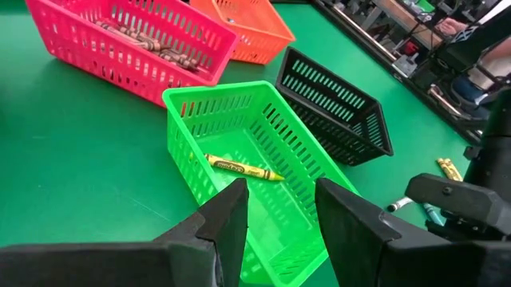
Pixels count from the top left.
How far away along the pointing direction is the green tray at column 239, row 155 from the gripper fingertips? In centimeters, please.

approx. 14.8 centimeters

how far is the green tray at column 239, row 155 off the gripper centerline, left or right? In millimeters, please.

left by 28 millimeters

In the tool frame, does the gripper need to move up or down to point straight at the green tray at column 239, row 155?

down

